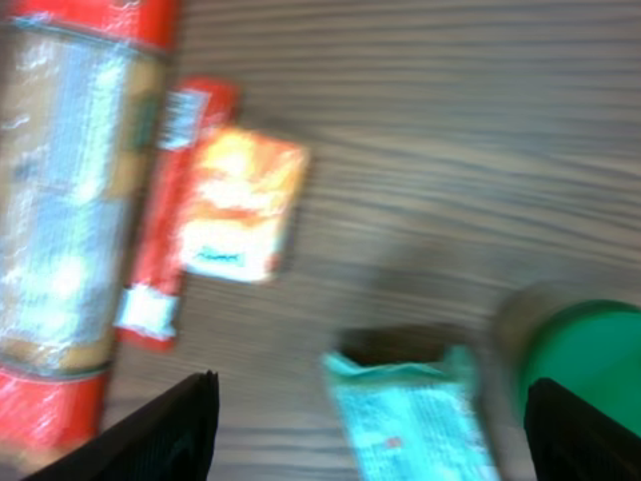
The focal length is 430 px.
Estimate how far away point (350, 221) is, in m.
0.239
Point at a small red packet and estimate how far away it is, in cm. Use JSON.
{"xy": [202, 100], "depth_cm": 23.8}
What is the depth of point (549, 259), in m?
0.226
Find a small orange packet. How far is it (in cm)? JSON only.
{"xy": [250, 166], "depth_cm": 21.8}
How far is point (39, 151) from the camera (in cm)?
22.3
